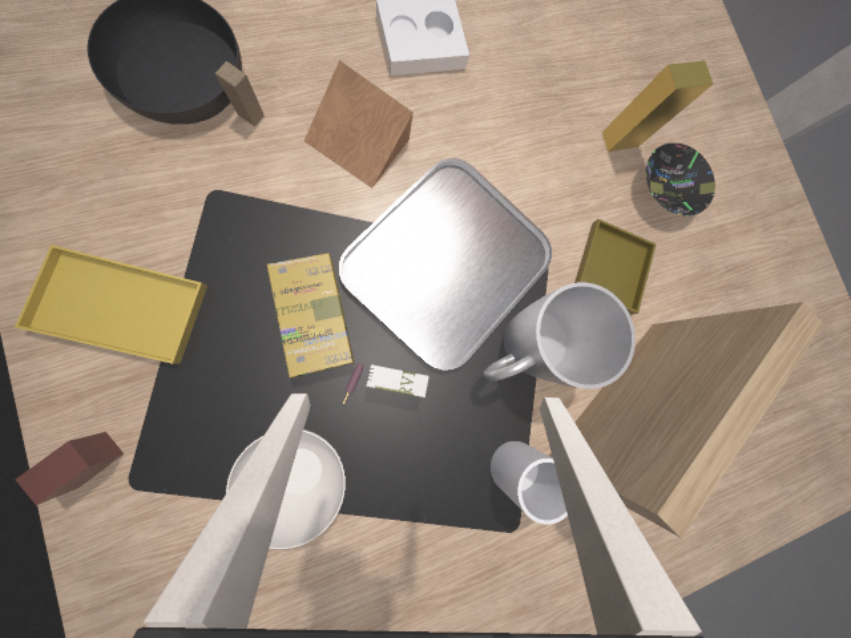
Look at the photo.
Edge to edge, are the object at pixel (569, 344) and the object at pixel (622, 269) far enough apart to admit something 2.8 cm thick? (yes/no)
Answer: Yes.
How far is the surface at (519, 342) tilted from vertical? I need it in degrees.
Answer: 5°.
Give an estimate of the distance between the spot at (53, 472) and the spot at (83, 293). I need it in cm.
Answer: 17.0 cm.
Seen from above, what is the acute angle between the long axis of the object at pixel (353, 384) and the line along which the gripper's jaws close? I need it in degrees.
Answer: 68°.
